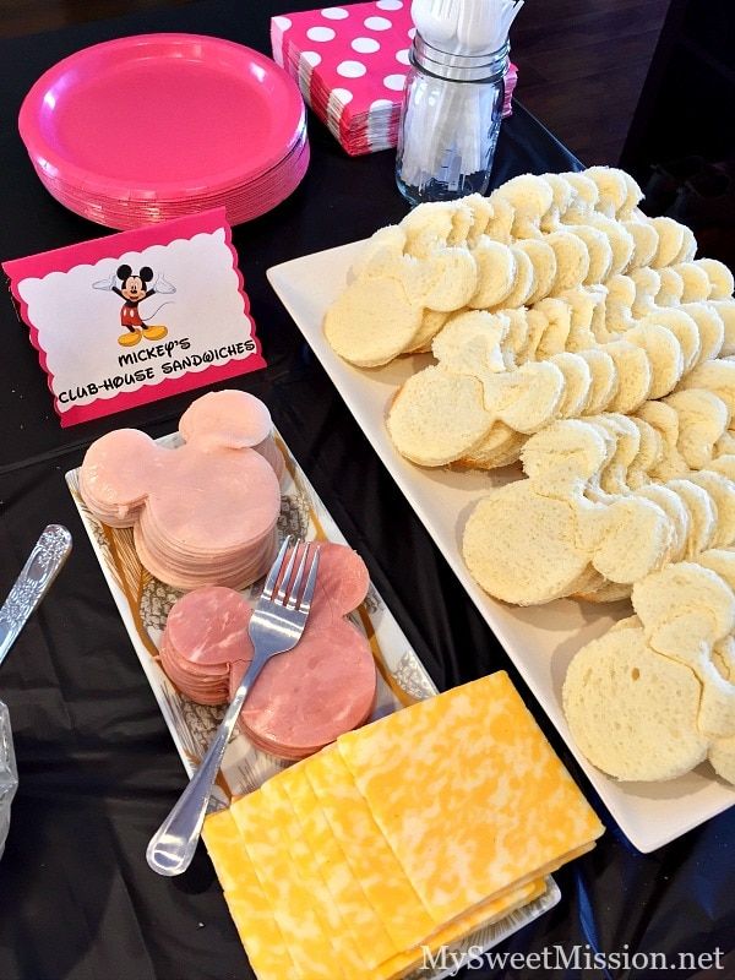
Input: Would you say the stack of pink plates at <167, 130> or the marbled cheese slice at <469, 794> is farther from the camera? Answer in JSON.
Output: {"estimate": "stack of pink plates"}
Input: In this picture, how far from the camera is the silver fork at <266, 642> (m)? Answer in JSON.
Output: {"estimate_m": 0.664}
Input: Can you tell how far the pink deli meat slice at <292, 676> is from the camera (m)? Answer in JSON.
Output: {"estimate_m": 0.660}
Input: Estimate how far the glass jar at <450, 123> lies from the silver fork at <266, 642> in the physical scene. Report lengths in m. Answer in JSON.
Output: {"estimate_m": 0.409}
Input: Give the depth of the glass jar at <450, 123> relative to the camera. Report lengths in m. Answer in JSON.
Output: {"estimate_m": 0.885}
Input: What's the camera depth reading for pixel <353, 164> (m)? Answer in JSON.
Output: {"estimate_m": 0.984}
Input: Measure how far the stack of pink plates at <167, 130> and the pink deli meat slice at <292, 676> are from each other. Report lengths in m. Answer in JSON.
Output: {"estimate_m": 0.442}
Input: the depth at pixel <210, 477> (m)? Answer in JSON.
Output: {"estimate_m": 0.707}
